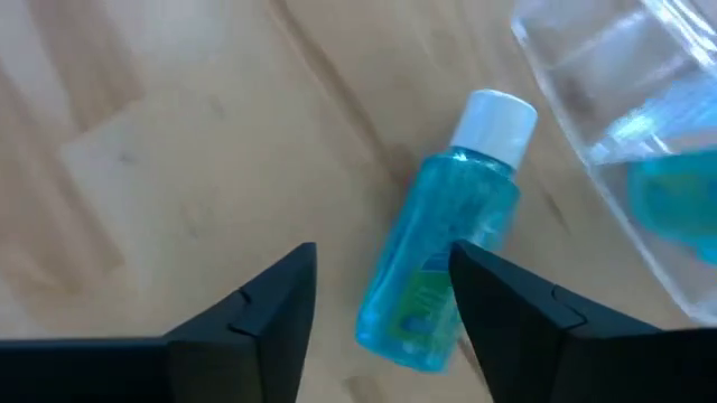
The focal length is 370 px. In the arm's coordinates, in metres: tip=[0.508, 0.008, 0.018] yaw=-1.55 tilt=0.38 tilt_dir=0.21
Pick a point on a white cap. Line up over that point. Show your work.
White cap: pixel (494, 130)
Going straight down, the gripper lands at: (391, 257)
Error right in the image ≈ 0.032 m
Error up in the image ≈ 0.040 m
Image right, in the arm's axes = (cos(yaw), sin(yaw)) = (cos(-1.55), sin(-1.55)) = (0.021, -1.000)
Image up, in the arm's axes = (-sin(yaw), cos(yaw)) = (1.000, 0.021)
Move = error right × image right + error up × image up = 0.032 × (0.021, -1.000) + 0.040 × (1.000, 0.021) = (0.041, -0.031) m
Target = tip + move = (0.508, 0.008) + (0.041, -0.031) = (0.549, -0.023) m
Distance to move = √(0.041² + (-0.031)²) = 0.051 m
Lined up before moving (within 0.02 m)? 0.051 ≥ 0.02, so no
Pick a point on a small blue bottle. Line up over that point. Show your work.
Small blue bottle: pixel (464, 195)
Going straight down, the gripper lands at: (391, 257)
Error right in the image ≈ 0.021 m
Error up in the image ≈ 0.020 m
Image right, in the arm's axes = (cos(yaw), sin(yaw)) = (cos(-1.55), sin(-1.55)) = (0.021, -1.000)
Image up, in the arm's axes = (-sin(yaw), cos(yaw)) = (1.000, 0.021)
Move = error right × image right + error up × image up = 0.021 × (0.021, -1.000) + 0.020 × (1.000, 0.021) = (0.020, -0.021) m
Target = tip + move = (0.508, 0.008) + (0.020, -0.021) = (0.528, -0.013) m
Distance to move = √(0.020² + (-0.021)²) = 0.029 m
Lined up before moving (within 0.02 m)? 0.029 ≥ 0.02, so no
